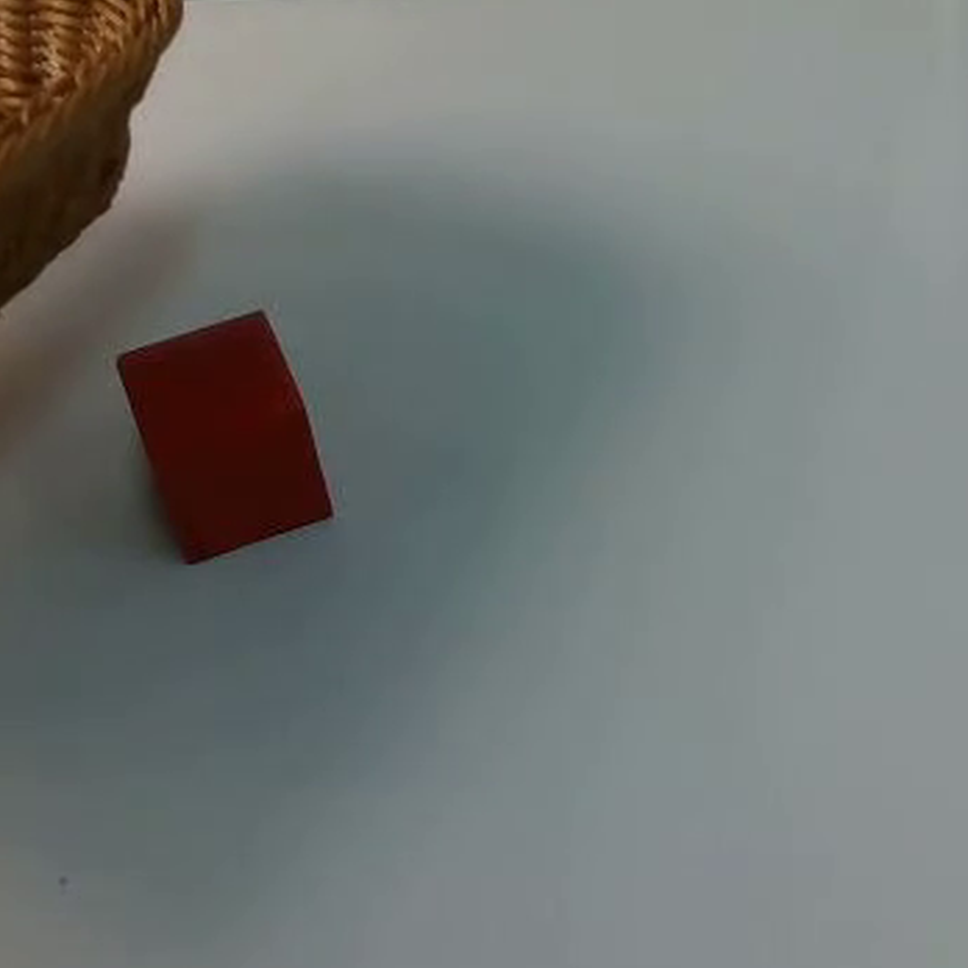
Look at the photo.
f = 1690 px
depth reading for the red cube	498 mm
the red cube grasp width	47 mm
